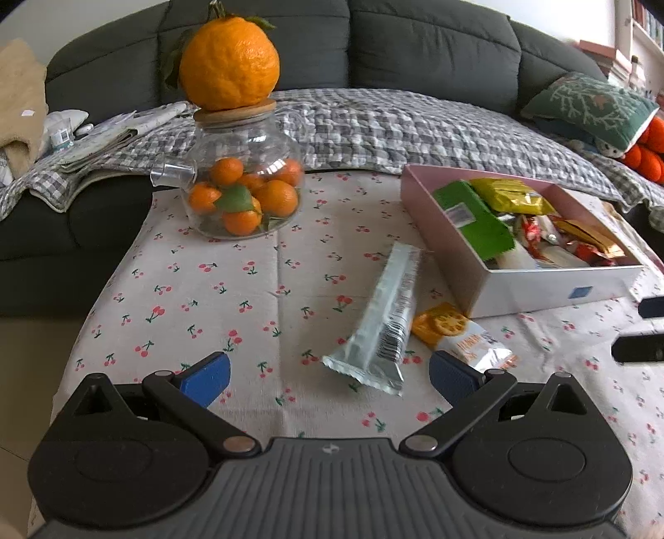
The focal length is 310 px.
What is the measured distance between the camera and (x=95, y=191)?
0.36m

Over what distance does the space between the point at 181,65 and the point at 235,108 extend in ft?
0.22

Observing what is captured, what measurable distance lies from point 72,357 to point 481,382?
27.2 cm

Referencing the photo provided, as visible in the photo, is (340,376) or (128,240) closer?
(340,376)

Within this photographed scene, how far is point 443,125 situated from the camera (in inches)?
16.27

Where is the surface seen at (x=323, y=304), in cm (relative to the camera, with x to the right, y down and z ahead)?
(-0.4, 1.7, 23.2)

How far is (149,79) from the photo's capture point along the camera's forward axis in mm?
650

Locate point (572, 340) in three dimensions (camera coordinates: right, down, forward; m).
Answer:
(0.201, 0.048, 0.192)

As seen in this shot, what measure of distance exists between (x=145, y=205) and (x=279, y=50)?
0.62 m

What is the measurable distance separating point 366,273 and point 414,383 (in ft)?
0.35

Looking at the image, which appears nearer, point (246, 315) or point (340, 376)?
point (340, 376)

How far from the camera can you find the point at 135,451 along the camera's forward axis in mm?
50

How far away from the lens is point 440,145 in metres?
0.39

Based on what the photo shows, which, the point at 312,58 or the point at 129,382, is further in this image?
the point at 312,58

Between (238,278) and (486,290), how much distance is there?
0.636 feet

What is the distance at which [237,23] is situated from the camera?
0.19 metres

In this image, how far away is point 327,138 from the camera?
1.240 feet

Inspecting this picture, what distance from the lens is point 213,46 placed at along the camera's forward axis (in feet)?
0.61

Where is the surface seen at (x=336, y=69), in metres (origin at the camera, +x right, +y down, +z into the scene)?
(0.021, -0.594, 0.718)

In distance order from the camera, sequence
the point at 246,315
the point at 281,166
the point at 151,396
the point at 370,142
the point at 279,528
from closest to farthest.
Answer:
the point at 279,528 < the point at 151,396 < the point at 246,315 < the point at 281,166 < the point at 370,142

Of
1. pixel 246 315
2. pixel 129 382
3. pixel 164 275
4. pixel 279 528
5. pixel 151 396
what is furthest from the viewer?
pixel 164 275

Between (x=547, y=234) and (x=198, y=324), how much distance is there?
13.87 inches

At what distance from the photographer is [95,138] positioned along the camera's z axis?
0.48 meters
